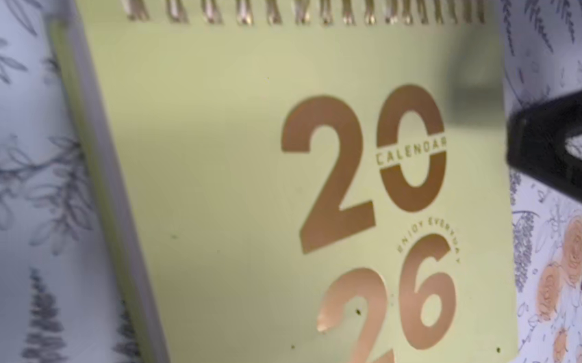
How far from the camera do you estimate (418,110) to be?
0.490 ft

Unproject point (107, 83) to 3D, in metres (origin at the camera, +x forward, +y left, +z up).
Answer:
(0.090, 0.034, 0.016)

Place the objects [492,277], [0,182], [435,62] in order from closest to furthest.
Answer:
1. [0,182]
2. [435,62]
3. [492,277]

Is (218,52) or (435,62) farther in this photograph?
(435,62)

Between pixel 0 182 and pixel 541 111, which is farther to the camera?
pixel 541 111

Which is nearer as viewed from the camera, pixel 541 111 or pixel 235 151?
pixel 235 151

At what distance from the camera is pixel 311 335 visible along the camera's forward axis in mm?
117

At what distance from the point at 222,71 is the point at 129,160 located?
2.8 centimetres

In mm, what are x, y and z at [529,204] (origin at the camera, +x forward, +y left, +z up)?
(234, -121, -12)

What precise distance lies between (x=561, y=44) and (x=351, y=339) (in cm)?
21.1

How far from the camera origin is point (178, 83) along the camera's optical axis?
0.323ft

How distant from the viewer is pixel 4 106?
0.092m

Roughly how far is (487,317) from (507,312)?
0.052 ft

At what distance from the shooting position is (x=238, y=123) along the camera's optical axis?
0.350 ft

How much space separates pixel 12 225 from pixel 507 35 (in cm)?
21.0

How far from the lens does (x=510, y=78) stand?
8.73 inches

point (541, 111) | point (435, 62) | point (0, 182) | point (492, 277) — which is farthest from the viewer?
point (492, 277)

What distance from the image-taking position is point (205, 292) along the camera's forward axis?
98 mm

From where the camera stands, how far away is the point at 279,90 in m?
0.115

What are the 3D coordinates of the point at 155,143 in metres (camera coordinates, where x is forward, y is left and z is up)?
(0.094, 0.027, 0.006)

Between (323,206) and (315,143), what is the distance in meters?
0.015

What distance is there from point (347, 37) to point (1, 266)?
0.097 m

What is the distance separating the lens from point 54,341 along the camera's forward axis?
0.304ft
